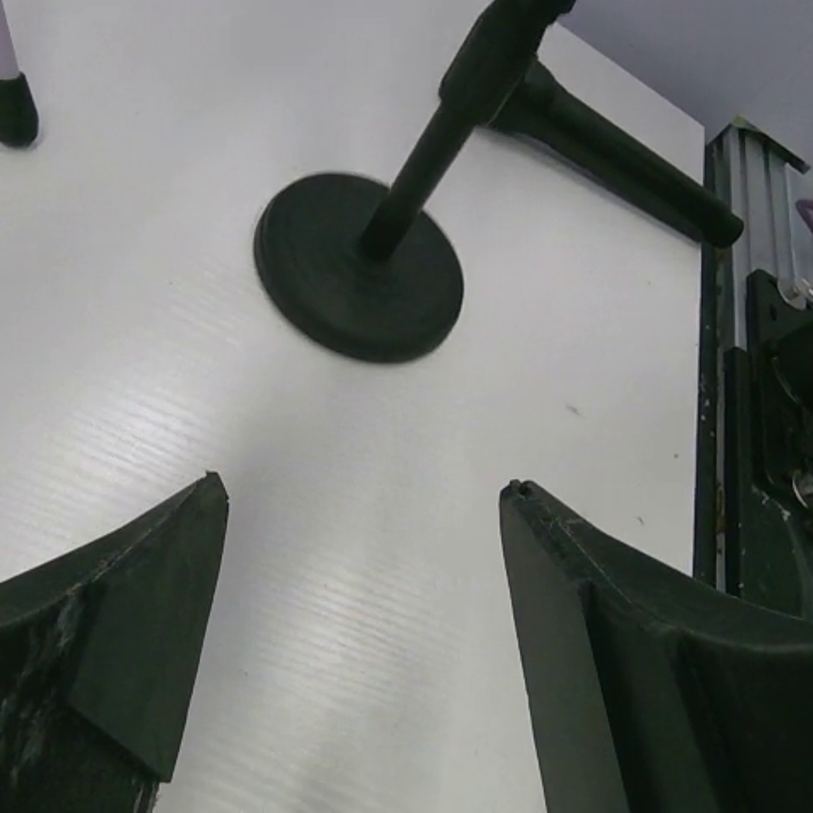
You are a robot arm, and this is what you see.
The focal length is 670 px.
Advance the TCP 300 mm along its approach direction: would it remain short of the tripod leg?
No.
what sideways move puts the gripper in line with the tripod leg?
Left 153 mm.
